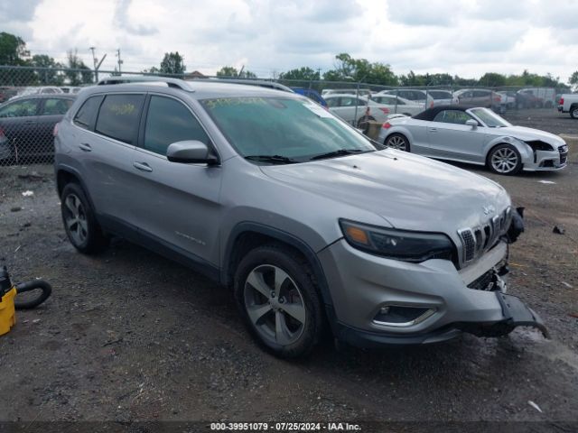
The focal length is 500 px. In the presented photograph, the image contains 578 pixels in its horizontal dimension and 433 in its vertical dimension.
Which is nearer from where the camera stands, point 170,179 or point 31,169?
point 170,179

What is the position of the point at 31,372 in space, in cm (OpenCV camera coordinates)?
(-168, 101, 328)

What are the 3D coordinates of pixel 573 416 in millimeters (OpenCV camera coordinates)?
(1646, 1156, 2918)

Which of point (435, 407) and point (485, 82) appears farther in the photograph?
point (485, 82)

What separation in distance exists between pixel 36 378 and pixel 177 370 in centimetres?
88

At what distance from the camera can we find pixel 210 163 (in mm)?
3596

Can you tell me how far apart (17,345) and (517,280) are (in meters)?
4.30

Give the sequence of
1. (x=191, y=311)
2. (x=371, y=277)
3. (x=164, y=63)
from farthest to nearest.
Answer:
(x=164, y=63)
(x=191, y=311)
(x=371, y=277)

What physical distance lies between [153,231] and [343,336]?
2011mm

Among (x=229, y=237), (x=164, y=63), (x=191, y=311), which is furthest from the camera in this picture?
(x=164, y=63)

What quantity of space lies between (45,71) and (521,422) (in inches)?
447

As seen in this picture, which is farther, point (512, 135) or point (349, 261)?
point (512, 135)

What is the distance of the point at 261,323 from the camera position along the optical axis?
11.5 ft

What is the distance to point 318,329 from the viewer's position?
3.09 meters

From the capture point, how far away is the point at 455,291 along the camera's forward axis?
279 cm

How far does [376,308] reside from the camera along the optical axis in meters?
2.82

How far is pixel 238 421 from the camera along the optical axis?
2.84 metres

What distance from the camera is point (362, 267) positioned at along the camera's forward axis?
279 cm

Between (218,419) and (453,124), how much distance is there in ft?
33.1

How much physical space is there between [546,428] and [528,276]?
236 centimetres

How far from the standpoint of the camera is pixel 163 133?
4.14 metres

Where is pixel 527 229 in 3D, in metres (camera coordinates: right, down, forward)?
(3.09, 0.17, 6.52)

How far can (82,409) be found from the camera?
2.93m
